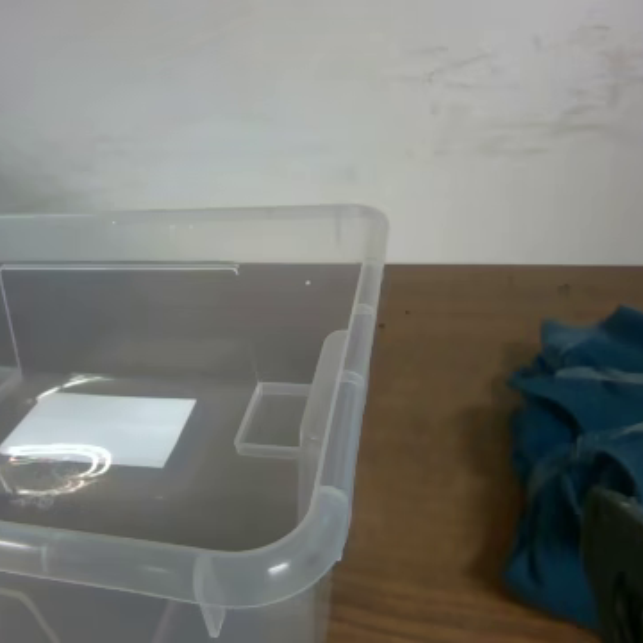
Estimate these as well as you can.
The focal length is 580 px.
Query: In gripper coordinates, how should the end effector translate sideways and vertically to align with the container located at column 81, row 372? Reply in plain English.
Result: Go 14.6 cm left and 16.5 cm down.
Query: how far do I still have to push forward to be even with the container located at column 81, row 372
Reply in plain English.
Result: Around 34.0 cm forward.
